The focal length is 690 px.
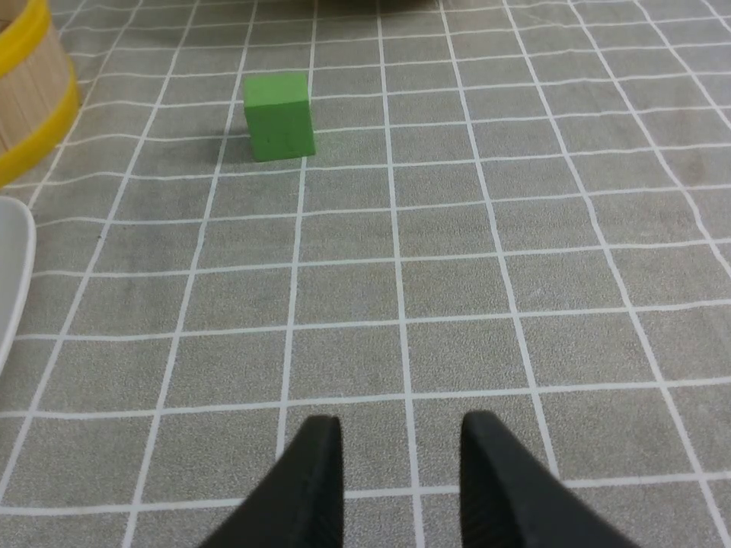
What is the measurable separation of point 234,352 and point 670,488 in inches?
6.71

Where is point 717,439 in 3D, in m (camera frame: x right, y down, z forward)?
(0.124, 0.058, 0.243)

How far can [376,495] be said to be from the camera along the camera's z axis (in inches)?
9.23

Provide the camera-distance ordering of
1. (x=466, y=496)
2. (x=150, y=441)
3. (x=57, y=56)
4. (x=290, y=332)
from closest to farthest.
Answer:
(x=466, y=496) → (x=150, y=441) → (x=290, y=332) → (x=57, y=56)

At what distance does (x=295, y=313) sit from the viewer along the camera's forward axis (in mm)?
300

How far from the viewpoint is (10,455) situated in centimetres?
25.4

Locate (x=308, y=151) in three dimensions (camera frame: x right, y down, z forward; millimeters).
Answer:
(-32, -69, 392)

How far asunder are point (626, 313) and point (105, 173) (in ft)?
0.927

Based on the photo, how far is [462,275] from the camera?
0.313 metres

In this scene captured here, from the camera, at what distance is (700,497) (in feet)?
0.745

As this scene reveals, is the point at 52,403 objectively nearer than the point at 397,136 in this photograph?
Yes

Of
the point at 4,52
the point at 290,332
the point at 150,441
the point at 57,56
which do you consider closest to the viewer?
the point at 150,441

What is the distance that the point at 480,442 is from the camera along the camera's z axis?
100 mm

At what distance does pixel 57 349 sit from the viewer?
29.1cm

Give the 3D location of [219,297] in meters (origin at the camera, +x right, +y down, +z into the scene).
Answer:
(-0.065, 0.011, 0.310)

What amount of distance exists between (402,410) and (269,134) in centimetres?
18.9

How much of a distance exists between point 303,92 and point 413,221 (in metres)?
0.096

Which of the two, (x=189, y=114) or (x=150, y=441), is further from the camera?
(x=189, y=114)

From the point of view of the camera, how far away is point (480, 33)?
1.628 feet

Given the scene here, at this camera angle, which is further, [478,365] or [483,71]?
[483,71]

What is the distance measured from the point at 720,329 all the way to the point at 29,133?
0.364 m

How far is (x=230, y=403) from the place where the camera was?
0.874ft

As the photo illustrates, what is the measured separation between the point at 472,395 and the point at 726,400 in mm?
93
